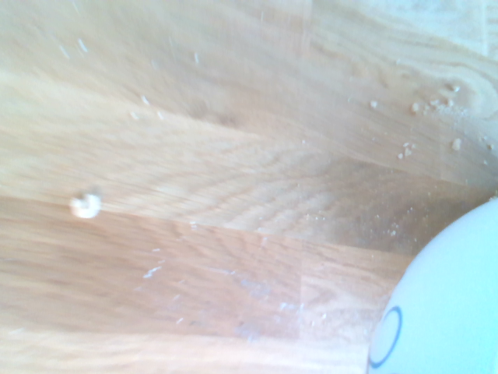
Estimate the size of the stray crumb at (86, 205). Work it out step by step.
Actual size ≈ 1.2 cm
Endpoints: (71, 209), (101, 203)
Apparent size = √((101 - 71)² + (209 - 203)²) = 31 px
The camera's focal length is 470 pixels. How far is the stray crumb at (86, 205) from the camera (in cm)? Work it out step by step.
Depth = focal length × actual size / apparent size = 470 × 1.2 / 31 = 18.2 cm
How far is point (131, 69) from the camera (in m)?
0.206
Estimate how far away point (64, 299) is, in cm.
18.4
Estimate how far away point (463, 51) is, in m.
0.314
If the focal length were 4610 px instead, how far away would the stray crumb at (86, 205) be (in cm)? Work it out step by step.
Depth = focal length × actual size / apparent size = 4610 × 1.2 / 31 = 178.5 cm
